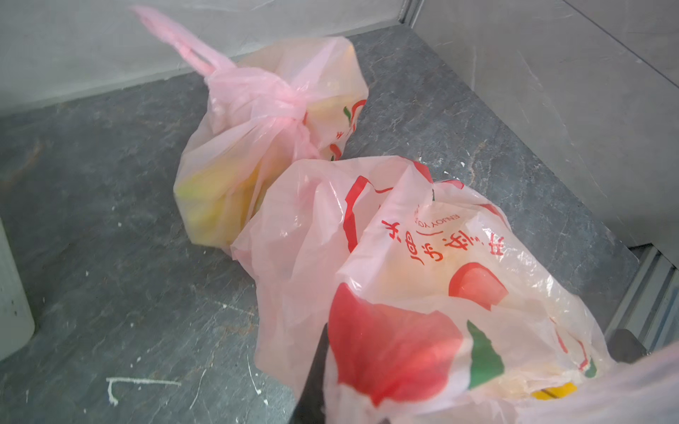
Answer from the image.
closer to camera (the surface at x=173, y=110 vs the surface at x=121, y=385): surface at x=121, y=385
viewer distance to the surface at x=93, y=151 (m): 0.328
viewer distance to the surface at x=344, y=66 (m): 0.291
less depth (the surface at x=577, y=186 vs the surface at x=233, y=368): surface at x=233, y=368
